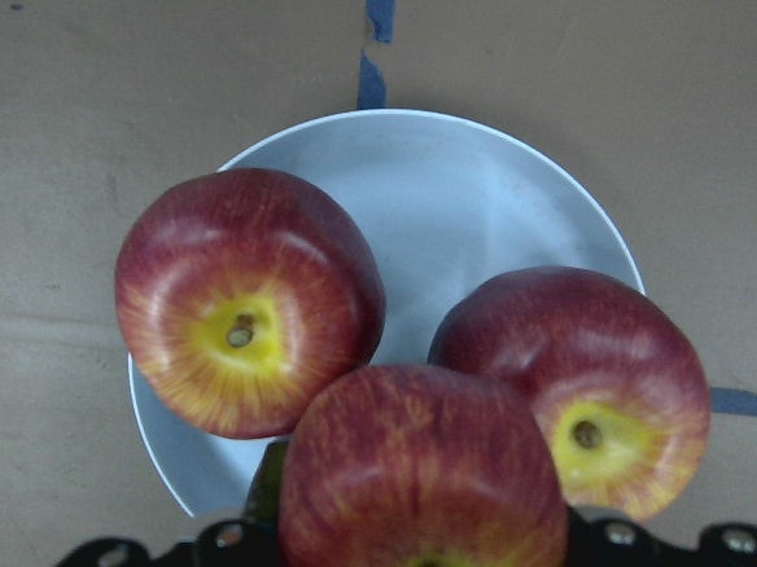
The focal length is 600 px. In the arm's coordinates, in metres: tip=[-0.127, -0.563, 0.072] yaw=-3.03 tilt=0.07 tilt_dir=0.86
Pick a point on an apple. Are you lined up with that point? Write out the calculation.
Apple: at (252, 294)
Spot straight below the gripper: (386, 381)
Gap right in the image ≈ -0.035 m
Gap up in the image ≈ 0.050 m
Image right, in the arm's axes = (cos(yaw), sin(yaw)) = (cos(-3.03), sin(-3.03)) = (-0.994, -0.111)
Image up, in the arm's axes = (-sin(yaw), cos(yaw)) = (0.111, -0.994)
Move = gap right · image right + gap up · image up = -0.035 · (-0.994, -0.111) + 0.050 · (0.111, -0.994) = (0.040, -0.046) m
Target = tip + move = (-0.127, -0.563) + (0.040, -0.046) = (-0.087, -0.609) m
Distance to move = √(0.040² + (-0.046)²) = 0.061 m
Lined up (within 0.02 m)? 0.061 ≥ 0.02, so no
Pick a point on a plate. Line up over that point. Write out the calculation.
Plate: at (455, 203)
Spot straight below the gripper: (386, 381)
Gap right in the image ≈ 0.025 m
Gap up in the image ≈ 0.069 m
Image right, in the arm's axes = (cos(yaw), sin(yaw)) = (cos(-3.03), sin(-3.03)) = (-0.994, -0.111)
Image up, in the arm's axes = (-sin(yaw), cos(yaw)) = (0.111, -0.994)
Move = gap right · image right + gap up · image up = 0.025 · (-0.994, -0.111) + 0.069 · (0.111, -0.994) = (-0.017, -0.071) m
Target = tip + move = (-0.127, -0.563) + (-0.017, -0.071) = (-0.144, -0.634) m
Distance to move = √((-0.017)² + (-0.071)²) = 0.073 m
Lined up before moving (within 0.02 m)? 0.073 ≥ 0.02, so no
